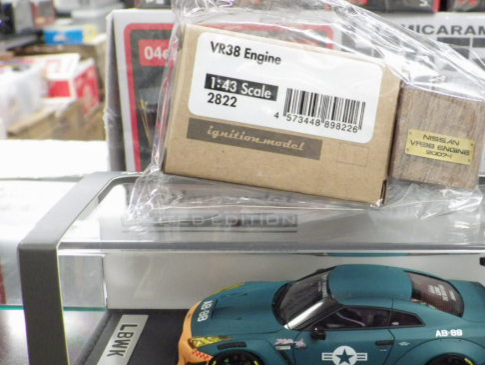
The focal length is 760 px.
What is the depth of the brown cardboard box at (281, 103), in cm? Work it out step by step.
Opposite edges: (171, 100), (393, 133)
True size ~ 7.3 cm
Size in the image = sqrt((393 - 171)**2 + (133 - 100)**2) = 224 px
Distance from the camera = focal length * true size / size in the image = 760 * 7.3 / 224 = 24.8 cm
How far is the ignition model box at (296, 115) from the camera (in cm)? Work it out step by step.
Opposite edges: (171, 100), (393, 133)
True size ~ 7.3 cm
Size in the image = sqrt((393 - 171)**2 + (133 - 100)**2) = 224 px
Distance from the camera = focal length * true size / size in the image = 760 * 7.3 / 224 = 24.8 cm
